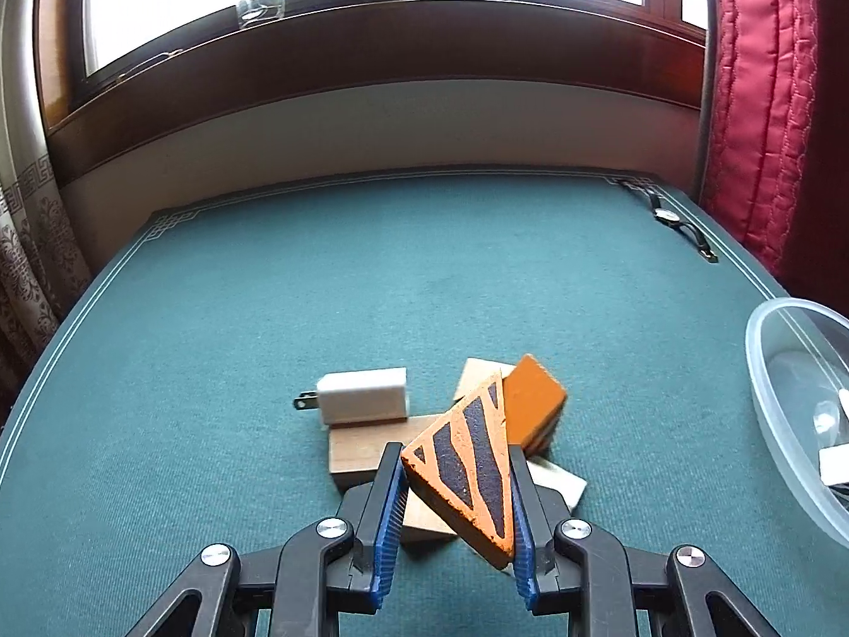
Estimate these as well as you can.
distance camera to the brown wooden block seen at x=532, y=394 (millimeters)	173
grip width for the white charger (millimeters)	25
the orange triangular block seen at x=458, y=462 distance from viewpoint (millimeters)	102
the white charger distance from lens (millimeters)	178
